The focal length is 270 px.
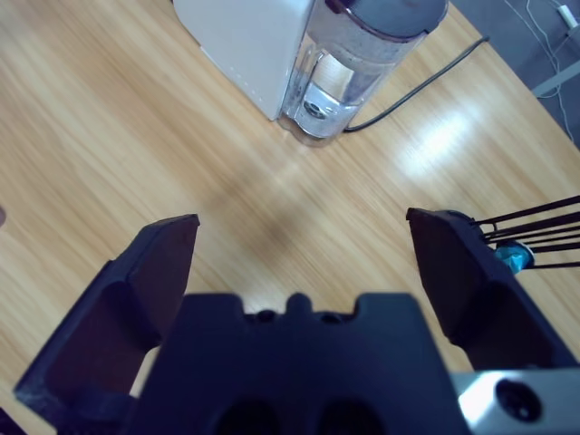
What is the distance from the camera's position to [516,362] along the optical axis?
2.52 inches

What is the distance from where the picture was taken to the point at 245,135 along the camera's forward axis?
318 mm

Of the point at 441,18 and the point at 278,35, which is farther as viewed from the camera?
the point at 278,35

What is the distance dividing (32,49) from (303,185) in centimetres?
33.1

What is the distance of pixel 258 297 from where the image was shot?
287 millimetres

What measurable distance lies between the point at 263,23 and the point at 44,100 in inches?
9.45

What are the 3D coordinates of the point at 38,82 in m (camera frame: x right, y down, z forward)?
(-0.271, -0.155, 0.271)

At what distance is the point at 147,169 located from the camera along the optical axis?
28.3 cm

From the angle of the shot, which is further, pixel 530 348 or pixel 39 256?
pixel 39 256

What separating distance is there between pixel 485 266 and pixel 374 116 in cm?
34.5

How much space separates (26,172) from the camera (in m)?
0.254

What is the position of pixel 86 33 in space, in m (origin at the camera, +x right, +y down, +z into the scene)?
(-0.237, -0.222, 0.293)

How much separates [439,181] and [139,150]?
378 mm

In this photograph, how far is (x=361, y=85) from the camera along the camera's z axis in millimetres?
234

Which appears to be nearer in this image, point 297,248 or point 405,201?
point 297,248

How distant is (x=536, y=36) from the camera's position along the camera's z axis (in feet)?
5.755

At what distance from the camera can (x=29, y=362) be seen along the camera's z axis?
0.743 ft

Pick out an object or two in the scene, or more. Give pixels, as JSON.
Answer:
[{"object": "cable", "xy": [429, 81]}]
